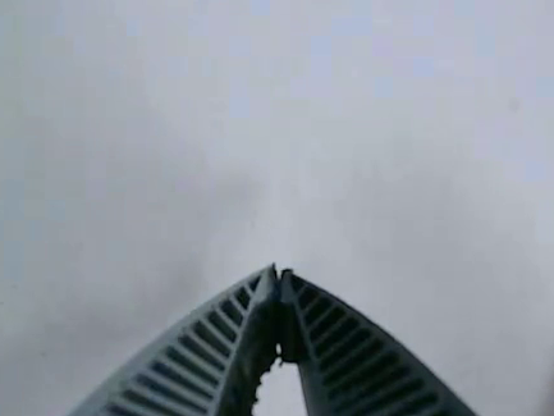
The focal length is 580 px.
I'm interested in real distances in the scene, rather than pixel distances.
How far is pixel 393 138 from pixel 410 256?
0.133 ft

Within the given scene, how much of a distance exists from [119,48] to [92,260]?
7.0 cm

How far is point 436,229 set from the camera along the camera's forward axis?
0.186m

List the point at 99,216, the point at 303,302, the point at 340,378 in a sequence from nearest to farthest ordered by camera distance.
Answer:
the point at 340,378 → the point at 303,302 → the point at 99,216

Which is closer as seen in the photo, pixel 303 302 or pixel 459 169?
pixel 303 302

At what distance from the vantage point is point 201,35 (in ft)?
0.647

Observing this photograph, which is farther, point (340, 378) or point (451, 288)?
point (451, 288)

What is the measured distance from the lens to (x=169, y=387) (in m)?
0.095

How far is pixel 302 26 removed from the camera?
0.667 feet

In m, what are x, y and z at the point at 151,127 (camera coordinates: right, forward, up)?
(-0.040, 0.187, 0.026)

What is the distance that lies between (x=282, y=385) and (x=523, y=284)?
0.270 ft

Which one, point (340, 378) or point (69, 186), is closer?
point (340, 378)

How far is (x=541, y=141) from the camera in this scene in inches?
7.67

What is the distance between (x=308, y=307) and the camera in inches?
4.56

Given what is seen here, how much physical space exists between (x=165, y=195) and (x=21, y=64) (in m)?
0.064

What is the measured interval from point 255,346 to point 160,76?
11.1 cm

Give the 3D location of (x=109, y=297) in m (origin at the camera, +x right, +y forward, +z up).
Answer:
(-0.049, 0.174, -0.026)

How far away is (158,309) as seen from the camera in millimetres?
175

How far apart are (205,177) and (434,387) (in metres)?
0.113

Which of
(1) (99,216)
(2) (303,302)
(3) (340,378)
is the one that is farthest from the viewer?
(1) (99,216)

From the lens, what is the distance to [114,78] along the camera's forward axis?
0.190 metres

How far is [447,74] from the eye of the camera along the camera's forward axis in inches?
7.89

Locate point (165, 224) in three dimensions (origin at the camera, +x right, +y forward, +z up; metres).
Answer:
(-0.034, 0.182, -0.005)
